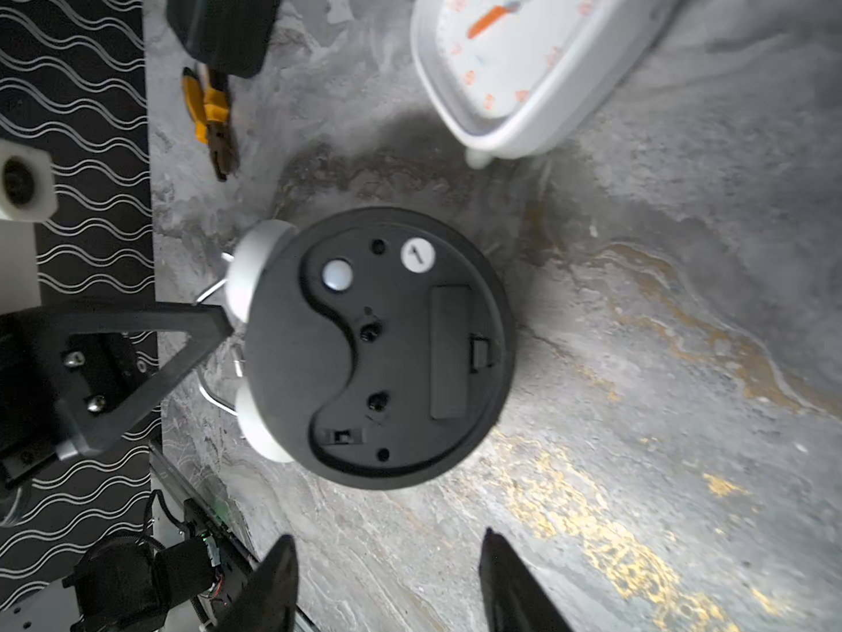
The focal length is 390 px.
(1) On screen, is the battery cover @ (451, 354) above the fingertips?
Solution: yes
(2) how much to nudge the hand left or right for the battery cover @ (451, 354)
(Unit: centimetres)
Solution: right 2.2 centimetres
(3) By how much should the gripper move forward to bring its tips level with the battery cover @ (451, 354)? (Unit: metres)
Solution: about 0.072 metres
